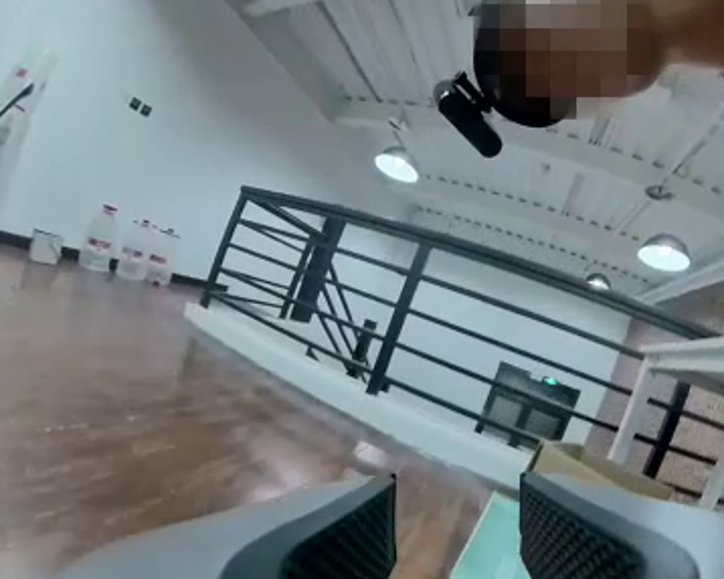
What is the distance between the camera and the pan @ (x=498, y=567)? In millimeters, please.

Roughly 420 millimeters

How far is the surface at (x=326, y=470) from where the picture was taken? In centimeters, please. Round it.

Roughly 86 centimeters

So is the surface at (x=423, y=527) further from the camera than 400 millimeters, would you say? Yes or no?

Yes

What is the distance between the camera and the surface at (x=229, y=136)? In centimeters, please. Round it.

Roughly 302 centimeters

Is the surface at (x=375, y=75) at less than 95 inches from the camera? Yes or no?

No

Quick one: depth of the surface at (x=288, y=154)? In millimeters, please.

Roughly 3684 millimeters

